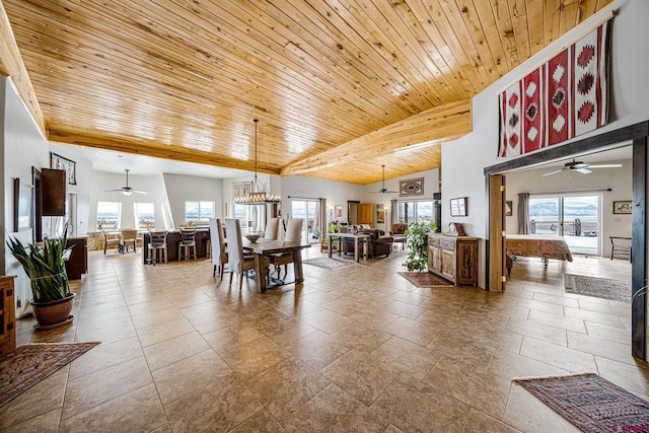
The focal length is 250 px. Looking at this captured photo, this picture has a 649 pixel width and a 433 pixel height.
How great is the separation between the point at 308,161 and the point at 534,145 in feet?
18.0

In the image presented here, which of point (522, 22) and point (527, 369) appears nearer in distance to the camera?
point (527, 369)

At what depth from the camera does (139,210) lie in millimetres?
10211

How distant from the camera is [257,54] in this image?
2.87 meters

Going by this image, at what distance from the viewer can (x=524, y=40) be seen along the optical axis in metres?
2.88

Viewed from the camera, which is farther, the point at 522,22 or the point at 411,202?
the point at 411,202

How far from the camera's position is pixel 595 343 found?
2400 millimetres

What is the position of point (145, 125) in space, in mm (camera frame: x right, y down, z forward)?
(-3405, -1736, 4680)

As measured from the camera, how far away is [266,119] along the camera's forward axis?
4.67 metres

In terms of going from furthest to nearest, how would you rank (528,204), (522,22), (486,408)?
(528,204)
(522,22)
(486,408)

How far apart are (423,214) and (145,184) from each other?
11.9 meters

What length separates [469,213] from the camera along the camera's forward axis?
177 inches

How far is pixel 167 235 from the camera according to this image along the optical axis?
6.69m

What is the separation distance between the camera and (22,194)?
2.92 meters

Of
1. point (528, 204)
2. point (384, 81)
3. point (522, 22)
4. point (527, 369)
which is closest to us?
point (527, 369)

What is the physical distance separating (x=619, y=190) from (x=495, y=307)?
22.5ft

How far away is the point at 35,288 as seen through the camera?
2766mm

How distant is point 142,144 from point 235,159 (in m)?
2.31

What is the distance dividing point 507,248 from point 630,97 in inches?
163

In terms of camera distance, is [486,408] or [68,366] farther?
[68,366]

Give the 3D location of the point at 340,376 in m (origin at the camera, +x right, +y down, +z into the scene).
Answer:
(0.12, 1.24, 1.91)

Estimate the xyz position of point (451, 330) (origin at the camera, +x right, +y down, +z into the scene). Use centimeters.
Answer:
(138, 124, 268)

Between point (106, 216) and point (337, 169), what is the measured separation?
9.18 meters
